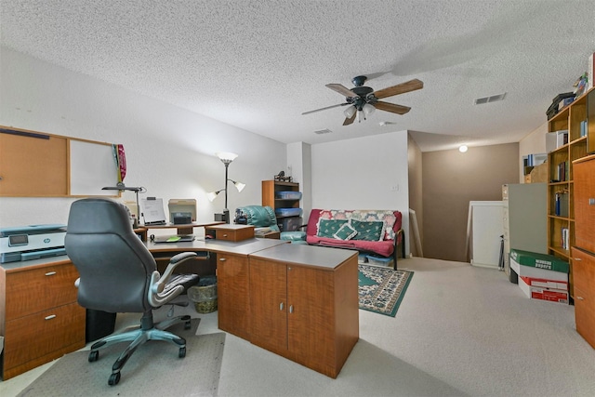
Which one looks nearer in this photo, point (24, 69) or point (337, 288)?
point (337, 288)

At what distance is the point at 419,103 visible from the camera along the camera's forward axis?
10.2 feet

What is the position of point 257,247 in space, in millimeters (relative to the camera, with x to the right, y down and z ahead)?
(-360, 449, 2109)

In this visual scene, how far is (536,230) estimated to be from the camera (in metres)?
3.13

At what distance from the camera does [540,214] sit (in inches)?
123

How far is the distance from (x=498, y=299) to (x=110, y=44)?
462cm

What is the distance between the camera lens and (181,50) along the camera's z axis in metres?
1.98

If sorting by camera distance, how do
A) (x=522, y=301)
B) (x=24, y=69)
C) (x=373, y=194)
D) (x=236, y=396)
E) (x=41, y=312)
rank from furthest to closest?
(x=373, y=194)
(x=522, y=301)
(x=24, y=69)
(x=41, y=312)
(x=236, y=396)

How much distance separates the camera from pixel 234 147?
409cm

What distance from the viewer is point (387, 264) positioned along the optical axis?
4.02 m

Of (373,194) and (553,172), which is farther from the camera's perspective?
(373,194)

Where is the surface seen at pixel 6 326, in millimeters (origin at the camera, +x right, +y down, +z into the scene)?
(-1911, 841, 1518)

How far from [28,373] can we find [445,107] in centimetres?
492

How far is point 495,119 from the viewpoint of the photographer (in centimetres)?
372

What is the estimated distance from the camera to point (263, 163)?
477 centimetres

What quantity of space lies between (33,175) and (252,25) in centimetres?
231

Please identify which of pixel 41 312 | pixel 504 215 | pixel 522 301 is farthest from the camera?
pixel 504 215

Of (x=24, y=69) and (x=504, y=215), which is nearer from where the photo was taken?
(x=24, y=69)

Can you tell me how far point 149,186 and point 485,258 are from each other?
527cm

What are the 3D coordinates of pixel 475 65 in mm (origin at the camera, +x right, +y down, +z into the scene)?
(1695, -1266, 2203)

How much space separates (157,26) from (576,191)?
3670 millimetres

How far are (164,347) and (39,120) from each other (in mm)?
2303

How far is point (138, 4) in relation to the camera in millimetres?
1495
